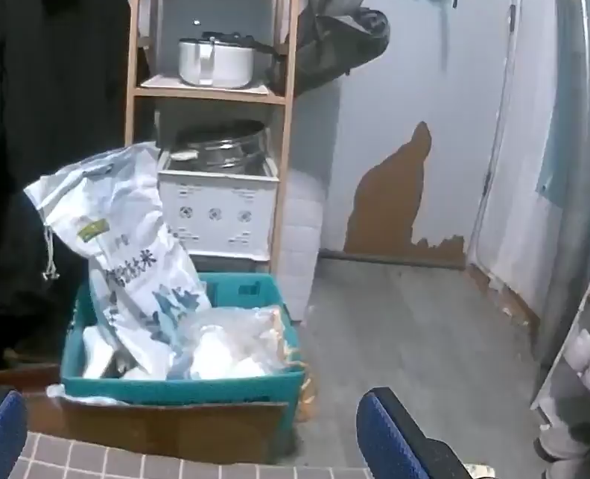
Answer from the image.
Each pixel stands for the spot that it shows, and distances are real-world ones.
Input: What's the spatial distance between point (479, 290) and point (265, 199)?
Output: It comes to 130.6 centimeters.
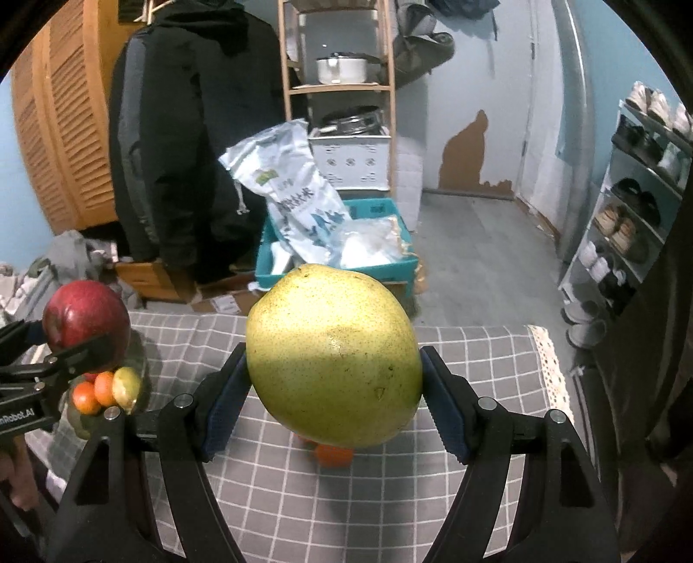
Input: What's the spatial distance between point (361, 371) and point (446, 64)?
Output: It comes to 163.1 centimeters.
